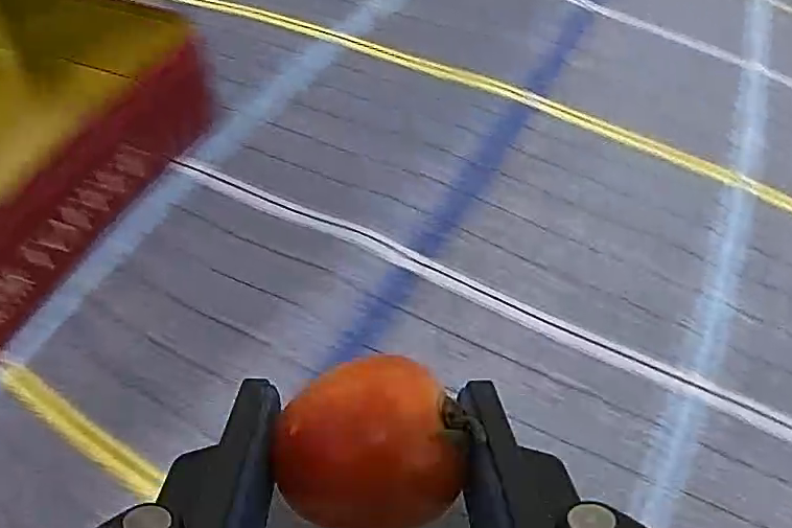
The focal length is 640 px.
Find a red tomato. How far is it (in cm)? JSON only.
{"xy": [366, 452], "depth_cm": 9.4}
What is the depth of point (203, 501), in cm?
8.2
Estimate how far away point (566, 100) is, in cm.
27.9
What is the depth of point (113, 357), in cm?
19.8
